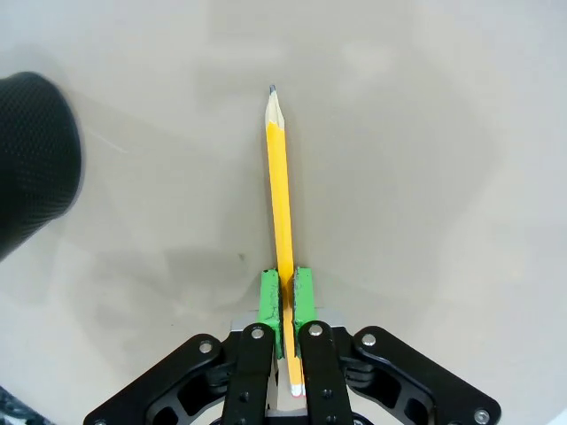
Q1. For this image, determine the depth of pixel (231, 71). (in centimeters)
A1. about 11.2cm

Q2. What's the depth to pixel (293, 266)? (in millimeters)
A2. about 149mm

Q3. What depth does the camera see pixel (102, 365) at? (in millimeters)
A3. about 195mm

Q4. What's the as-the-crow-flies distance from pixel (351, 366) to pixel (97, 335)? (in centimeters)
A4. about 17.1cm

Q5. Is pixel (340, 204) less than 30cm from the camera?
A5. yep

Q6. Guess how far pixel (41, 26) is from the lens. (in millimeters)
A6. about 97mm

